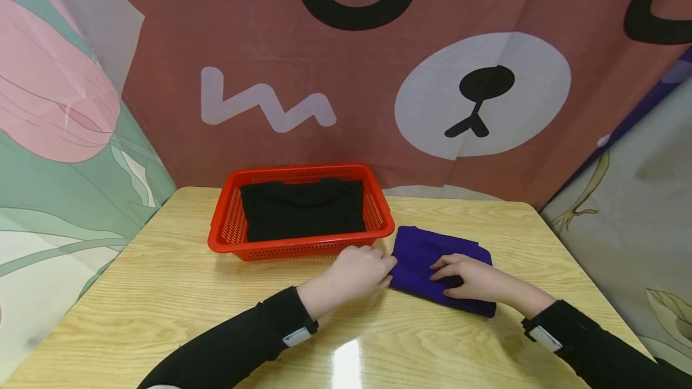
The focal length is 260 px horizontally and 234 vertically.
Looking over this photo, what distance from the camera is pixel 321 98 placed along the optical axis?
52.9 centimetres

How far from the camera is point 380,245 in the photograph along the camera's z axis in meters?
0.580

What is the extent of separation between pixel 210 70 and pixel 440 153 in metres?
0.520

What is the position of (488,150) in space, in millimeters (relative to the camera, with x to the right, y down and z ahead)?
(338, -116, 594)

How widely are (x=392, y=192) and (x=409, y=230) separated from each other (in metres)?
0.170

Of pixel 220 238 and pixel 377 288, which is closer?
pixel 377 288

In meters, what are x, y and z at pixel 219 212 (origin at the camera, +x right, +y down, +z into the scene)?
(-0.247, 0.039, 0.510)

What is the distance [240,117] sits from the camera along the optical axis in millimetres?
561

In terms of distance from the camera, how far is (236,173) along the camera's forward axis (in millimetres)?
610

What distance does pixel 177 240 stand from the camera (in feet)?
1.910

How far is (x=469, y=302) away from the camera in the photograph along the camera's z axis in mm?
472

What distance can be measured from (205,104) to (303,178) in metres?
0.276

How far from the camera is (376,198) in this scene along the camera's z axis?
0.559 meters

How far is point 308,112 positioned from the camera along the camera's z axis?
547 mm

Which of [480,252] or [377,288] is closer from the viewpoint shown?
[377,288]

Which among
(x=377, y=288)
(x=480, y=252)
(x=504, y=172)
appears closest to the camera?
(x=377, y=288)

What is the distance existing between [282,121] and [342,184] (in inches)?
8.74

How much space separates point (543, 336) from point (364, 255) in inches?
10.35

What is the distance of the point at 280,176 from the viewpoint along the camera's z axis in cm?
64.1

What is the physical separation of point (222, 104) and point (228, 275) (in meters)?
0.396

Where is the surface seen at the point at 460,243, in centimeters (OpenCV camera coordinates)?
(26.6, 12.3, 58.1)

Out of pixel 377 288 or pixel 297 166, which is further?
pixel 297 166

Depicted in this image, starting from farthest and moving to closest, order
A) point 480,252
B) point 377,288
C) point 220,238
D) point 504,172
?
point 504,172, point 480,252, point 220,238, point 377,288
